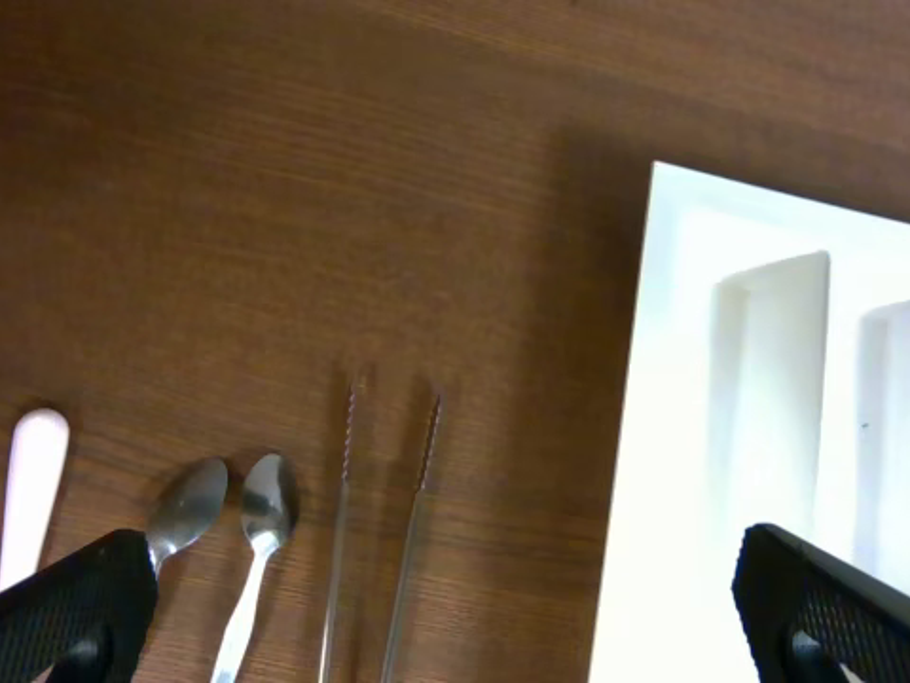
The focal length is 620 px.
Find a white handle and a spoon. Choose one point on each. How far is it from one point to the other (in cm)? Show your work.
White handle: pixel (40, 433), depth ≈ 27.1 cm
Spoon: pixel (192, 499), depth ≈ 26.9 cm
Difference across the image ≈ 7.4 cm
Depth difference = 27.1 − 26.9 = 0.2 cm
Total distance = √(difference across the image² + depth difference²) = √(7.4² + 0.2²) = 7.4 cm
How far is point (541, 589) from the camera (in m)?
0.29
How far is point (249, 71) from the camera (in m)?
0.32
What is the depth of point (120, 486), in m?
0.28
